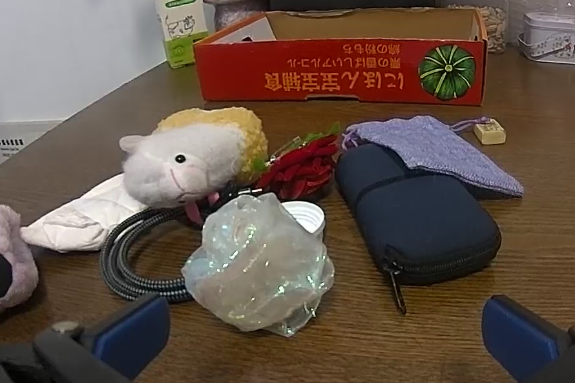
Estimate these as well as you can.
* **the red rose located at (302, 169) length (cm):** 5.1
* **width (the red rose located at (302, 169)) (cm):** 3.1
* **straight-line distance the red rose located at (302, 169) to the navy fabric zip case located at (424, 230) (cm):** 10.1
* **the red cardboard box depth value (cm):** 46.5
